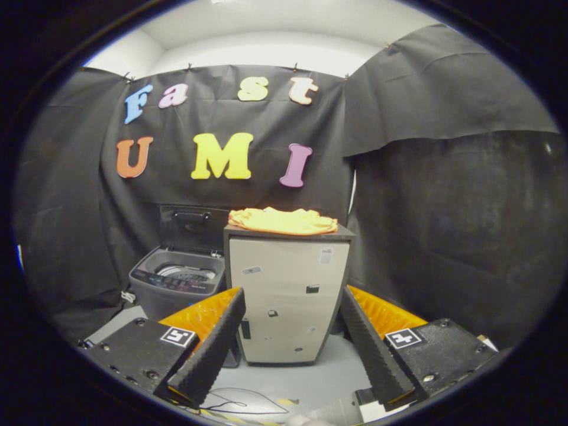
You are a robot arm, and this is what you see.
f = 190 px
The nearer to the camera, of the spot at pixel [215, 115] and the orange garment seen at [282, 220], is the orange garment seen at [282, 220].
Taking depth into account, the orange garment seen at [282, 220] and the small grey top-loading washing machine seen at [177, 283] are 47.3 cm apart.
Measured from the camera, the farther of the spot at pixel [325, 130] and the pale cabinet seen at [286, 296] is the spot at pixel [325, 130].
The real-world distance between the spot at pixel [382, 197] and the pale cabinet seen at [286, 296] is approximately 65.7 cm.
